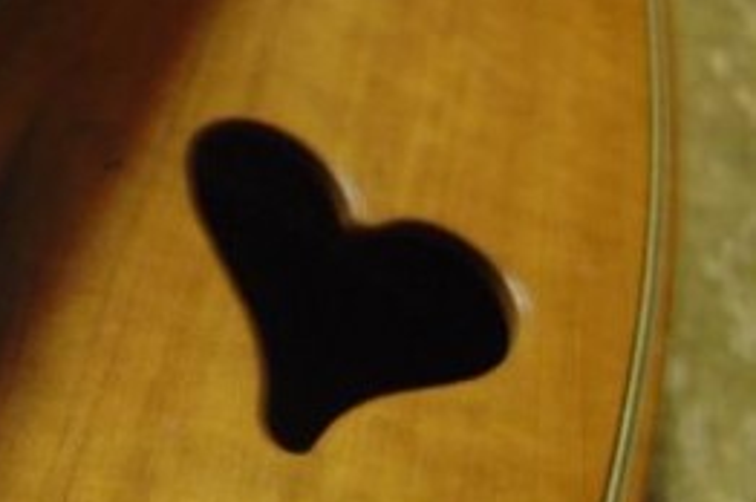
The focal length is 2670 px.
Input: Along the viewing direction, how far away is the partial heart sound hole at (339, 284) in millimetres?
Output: 218 mm
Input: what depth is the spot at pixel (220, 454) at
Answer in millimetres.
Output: 182 mm
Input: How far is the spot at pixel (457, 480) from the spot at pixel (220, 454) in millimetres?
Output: 18 mm
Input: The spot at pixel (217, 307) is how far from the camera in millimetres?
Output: 190 mm
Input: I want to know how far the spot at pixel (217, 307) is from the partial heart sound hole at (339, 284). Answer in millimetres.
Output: 30 mm
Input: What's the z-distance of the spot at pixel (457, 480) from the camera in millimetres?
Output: 187 mm
